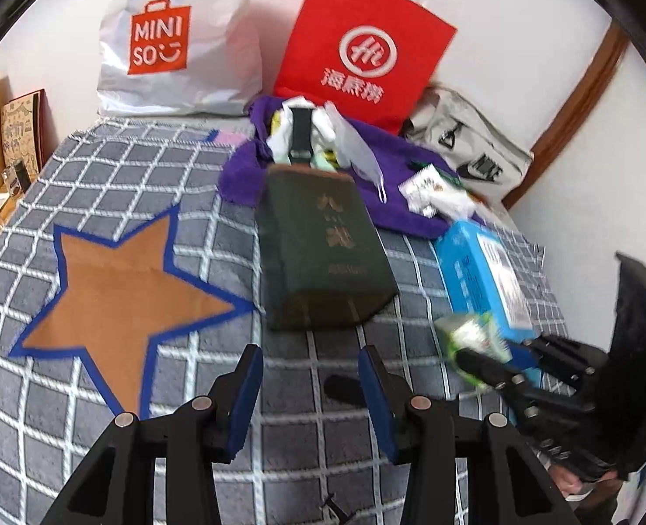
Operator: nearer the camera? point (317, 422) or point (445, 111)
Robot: Point (317, 422)
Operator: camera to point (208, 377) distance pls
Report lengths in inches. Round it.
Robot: Around 6 inches
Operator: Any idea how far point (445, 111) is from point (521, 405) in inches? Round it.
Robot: Around 19 inches
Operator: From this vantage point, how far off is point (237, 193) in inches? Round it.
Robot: Around 9 inches
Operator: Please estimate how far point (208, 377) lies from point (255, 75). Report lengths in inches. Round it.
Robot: Around 15 inches
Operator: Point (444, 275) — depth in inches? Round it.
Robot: Around 12 inches
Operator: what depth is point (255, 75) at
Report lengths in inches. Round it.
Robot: Around 12 inches
